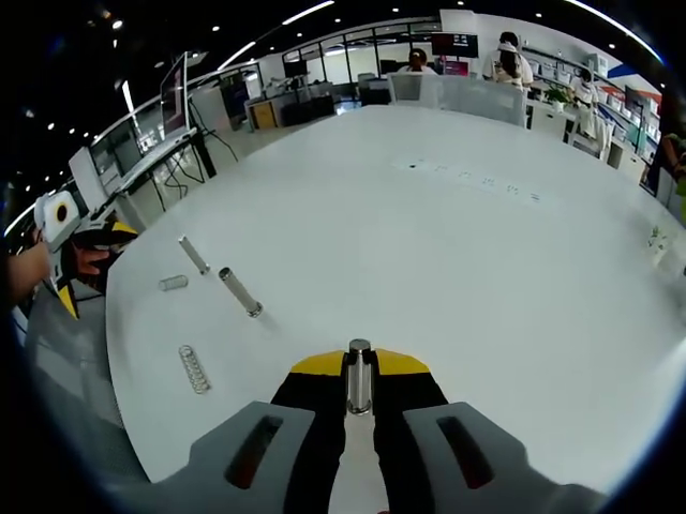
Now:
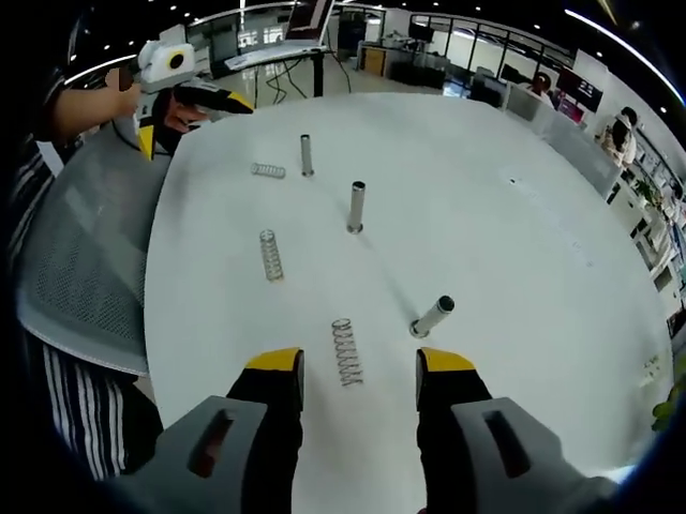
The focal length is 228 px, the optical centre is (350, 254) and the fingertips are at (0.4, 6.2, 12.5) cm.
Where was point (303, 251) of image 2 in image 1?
[218, 353]
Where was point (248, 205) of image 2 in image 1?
[166, 325]
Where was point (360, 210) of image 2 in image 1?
[245, 293]
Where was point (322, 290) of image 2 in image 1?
[244, 386]
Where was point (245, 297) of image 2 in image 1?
[189, 414]
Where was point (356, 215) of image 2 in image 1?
[245, 299]
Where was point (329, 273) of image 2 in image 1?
[245, 366]
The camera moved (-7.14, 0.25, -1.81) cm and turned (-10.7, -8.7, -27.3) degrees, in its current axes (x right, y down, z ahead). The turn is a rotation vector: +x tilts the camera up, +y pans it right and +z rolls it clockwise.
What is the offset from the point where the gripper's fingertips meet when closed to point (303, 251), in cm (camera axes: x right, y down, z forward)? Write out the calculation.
In image 1: (218, 353)
Lens distortion: too large to triangulate
Depth ≈ 21.5 cm
Right of the camera = (x − centre x) × depth ÷ focal length = (303 − 350) × 21.5 ÷ 228 = -4.4 cm
Down from the camera = (y − centre y) × depth ÷ focal length = (251 − 254) × 21.5 ÷ 228 = -0.3 cm
Offset = (right, down, depth) − fingertips = (-4.4, -0.3, 21.5) − (0.4, 6.2, 12.5) = (-4.8, -6.5, 9.0) cm
Would closing now pinch that exact spot? no
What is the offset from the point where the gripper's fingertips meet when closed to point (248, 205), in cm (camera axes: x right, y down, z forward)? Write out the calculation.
In image 1: (166, 325)
Lens distortion: too large to triangulate
Depth ≈ 25.0 cm
Right of the camera ≈ -12.4 cm
Down from the camera ≈ -5.9 cm
Offset = (right, down, depth) − fingertips = (-12.4, -5.9, 25.0) − (0.4, 6.2, 12.5) = (-12.8, -12.1, 12.5) cm
Would closing now pinch that exact spot? no
